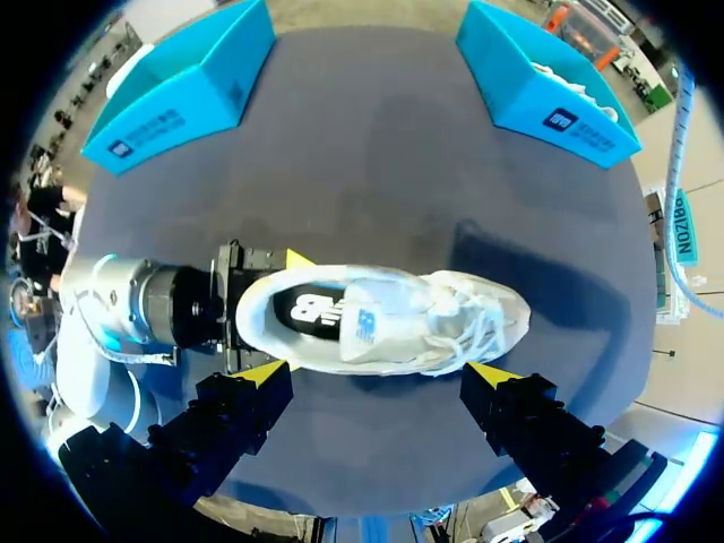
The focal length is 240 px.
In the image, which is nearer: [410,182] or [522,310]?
[522,310]

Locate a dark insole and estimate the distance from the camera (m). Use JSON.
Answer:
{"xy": [302, 309], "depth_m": 0.221}

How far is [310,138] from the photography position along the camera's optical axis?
0.898 ft

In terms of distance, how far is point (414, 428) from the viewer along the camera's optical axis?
261mm

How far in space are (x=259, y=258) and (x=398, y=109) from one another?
0.283 m

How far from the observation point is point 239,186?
262 millimetres

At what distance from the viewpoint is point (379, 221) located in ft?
0.897

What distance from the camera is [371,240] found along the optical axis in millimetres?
271

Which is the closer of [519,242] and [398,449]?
[398,449]

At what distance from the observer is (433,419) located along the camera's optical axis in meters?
0.263

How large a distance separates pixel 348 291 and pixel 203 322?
0.131 m

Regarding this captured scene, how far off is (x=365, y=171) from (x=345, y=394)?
10.73 inches

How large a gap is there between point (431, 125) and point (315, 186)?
19.1 centimetres

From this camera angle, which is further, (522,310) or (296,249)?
(296,249)

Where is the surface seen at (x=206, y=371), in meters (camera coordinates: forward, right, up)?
(0.243, -0.232, -0.127)

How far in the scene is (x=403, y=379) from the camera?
26.4 centimetres

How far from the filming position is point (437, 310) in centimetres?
17.7

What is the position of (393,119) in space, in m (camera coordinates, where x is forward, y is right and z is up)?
(0.285, 0.022, 0.226)
